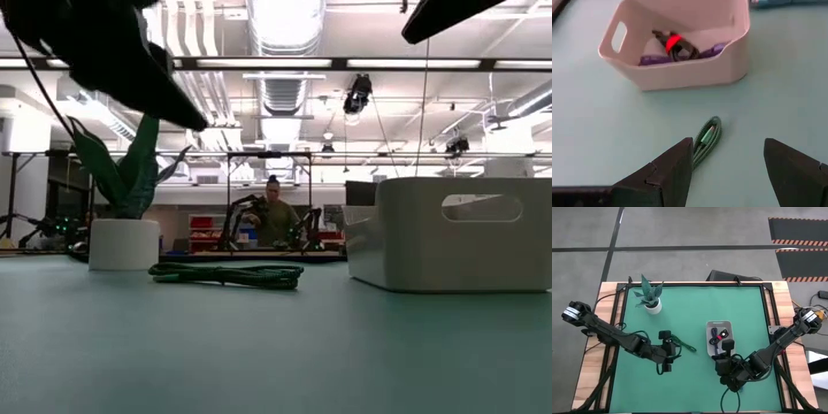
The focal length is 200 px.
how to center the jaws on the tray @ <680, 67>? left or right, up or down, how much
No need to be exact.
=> 0.05 m left, then 0.02 m up
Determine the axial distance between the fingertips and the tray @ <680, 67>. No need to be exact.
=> roughly 0.17 m
